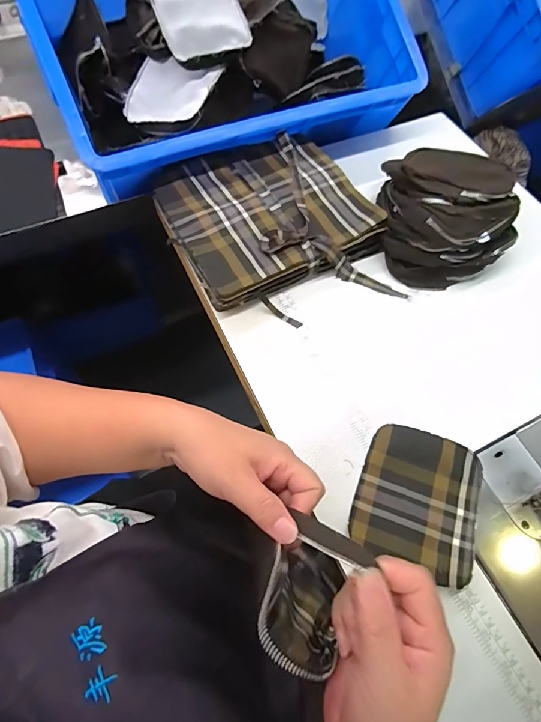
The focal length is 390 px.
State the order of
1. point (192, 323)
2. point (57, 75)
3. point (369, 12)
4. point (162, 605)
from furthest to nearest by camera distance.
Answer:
point (192, 323) → point (369, 12) → point (57, 75) → point (162, 605)

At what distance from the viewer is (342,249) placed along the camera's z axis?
50.0 cm

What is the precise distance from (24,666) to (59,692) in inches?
0.86

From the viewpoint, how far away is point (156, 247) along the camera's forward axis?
85.9cm

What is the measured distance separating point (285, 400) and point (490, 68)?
803 mm

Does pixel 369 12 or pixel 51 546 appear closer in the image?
pixel 51 546

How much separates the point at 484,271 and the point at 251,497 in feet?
1.463

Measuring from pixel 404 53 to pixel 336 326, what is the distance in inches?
18.16

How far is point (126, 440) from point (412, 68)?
67.3 cm

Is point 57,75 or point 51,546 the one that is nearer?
point 51,546

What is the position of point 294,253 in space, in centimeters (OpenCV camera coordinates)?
(3.0, -13.2, 48.0)

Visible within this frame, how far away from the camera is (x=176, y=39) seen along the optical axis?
49.4 cm

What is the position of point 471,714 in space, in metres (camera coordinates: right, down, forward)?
(0.168, 0.294, 0.324)

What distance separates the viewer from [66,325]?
0.803 meters

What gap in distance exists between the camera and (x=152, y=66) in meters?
0.544

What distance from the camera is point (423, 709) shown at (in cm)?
21.4

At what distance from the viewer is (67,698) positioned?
0.185m

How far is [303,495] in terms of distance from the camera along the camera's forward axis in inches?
11.37

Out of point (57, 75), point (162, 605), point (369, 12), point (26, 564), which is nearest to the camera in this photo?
point (26, 564)

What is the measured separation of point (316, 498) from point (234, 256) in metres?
0.306

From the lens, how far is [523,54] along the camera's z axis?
695 mm

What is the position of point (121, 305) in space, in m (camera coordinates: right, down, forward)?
(-0.320, -0.119, 0.835)

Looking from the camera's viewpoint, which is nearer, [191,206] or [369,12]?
[191,206]
